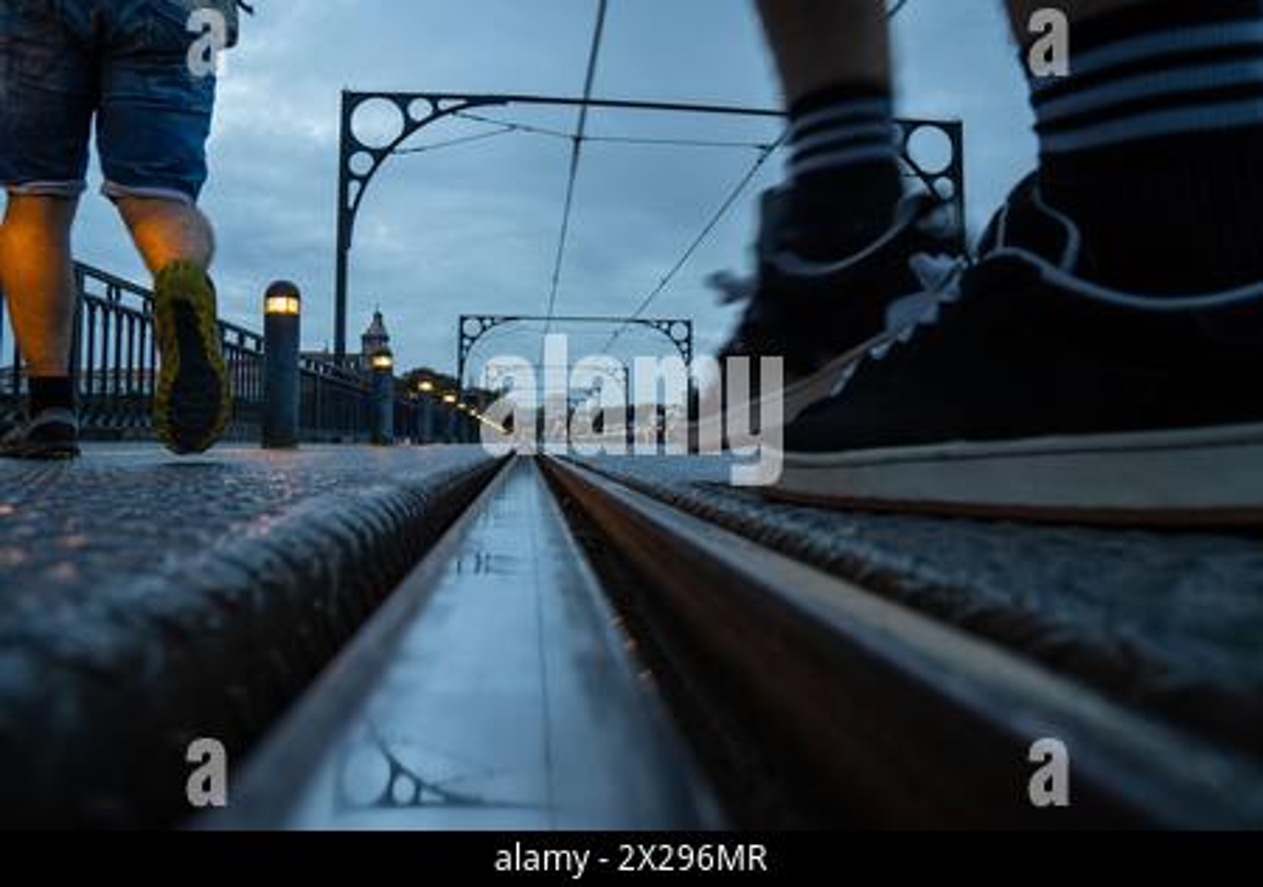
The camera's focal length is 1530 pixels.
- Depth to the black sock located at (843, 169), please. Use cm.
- Approximately 129.0 cm
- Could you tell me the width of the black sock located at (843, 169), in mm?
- Approximately 93 mm
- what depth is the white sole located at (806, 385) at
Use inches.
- Approximately 49.9 in
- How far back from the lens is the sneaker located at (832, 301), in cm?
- Approximately 123.3 cm
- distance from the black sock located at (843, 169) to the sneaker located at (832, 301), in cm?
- Approximately 13.1 cm
